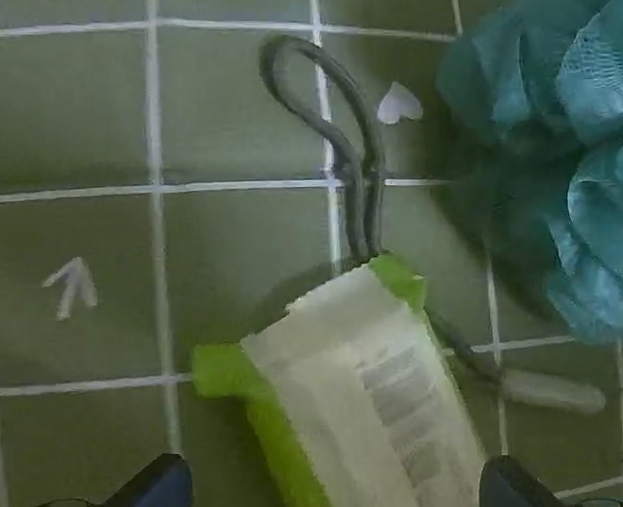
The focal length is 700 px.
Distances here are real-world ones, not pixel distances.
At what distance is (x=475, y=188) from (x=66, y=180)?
112 mm

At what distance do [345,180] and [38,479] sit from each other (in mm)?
117

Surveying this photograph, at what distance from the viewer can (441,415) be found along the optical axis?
0.17 metres

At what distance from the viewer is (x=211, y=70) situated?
0.19 meters

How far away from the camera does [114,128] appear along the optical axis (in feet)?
0.60

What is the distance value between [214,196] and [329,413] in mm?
65

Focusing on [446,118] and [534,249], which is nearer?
[534,249]

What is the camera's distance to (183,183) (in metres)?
0.19

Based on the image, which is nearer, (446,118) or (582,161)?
(582,161)

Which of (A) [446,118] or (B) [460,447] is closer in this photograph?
(B) [460,447]

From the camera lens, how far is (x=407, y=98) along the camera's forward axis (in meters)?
0.21

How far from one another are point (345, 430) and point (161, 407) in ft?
0.16

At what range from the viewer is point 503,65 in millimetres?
168

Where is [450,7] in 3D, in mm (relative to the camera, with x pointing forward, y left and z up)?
(216, -45, 81)

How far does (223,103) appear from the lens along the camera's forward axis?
0.630 ft

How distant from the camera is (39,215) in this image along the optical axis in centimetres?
17.5

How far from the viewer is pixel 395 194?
20.2cm

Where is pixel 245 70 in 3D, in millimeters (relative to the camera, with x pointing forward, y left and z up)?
(195, 19, 52)

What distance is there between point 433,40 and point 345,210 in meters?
0.06

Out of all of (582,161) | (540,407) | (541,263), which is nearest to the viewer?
(582,161)

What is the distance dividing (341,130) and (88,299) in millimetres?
85

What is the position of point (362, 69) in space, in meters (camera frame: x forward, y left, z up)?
(0.205, -0.015, 0.055)

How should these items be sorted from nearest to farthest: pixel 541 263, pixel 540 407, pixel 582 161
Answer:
pixel 582 161 → pixel 541 263 → pixel 540 407
